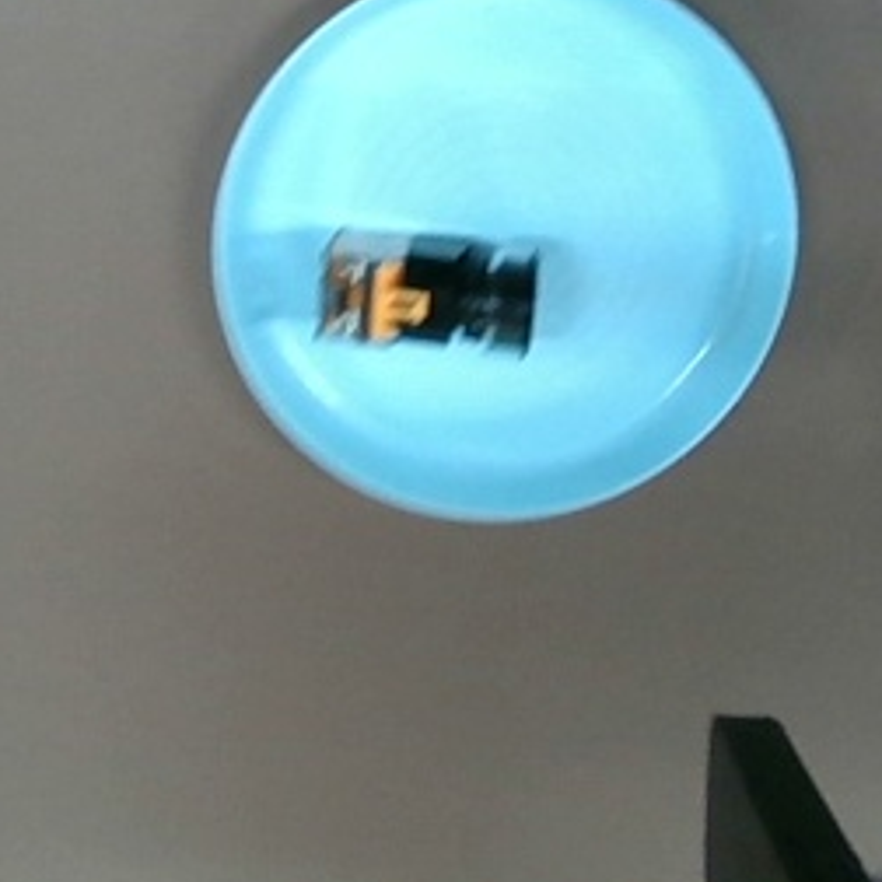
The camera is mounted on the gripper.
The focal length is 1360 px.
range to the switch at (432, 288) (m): 0.42
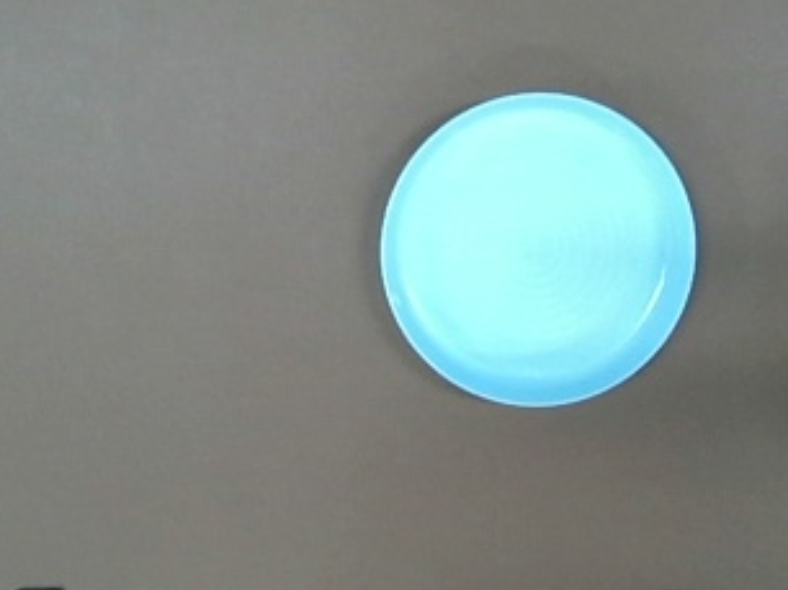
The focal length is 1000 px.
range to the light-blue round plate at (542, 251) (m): 0.61
